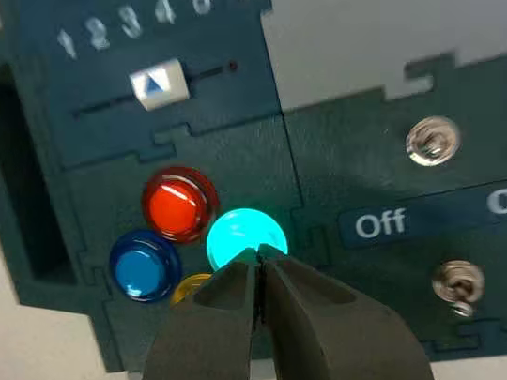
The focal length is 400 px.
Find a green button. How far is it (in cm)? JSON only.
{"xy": [244, 237], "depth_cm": 15.6}
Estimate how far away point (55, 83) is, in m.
0.168
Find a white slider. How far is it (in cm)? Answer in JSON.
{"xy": [158, 83], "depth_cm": 14.5}
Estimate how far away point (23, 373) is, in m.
0.317
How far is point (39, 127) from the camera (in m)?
0.174
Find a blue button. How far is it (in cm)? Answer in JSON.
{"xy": [144, 266], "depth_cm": 16.6}
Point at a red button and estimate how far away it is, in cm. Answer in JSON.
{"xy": [178, 203], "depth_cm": 15.8}
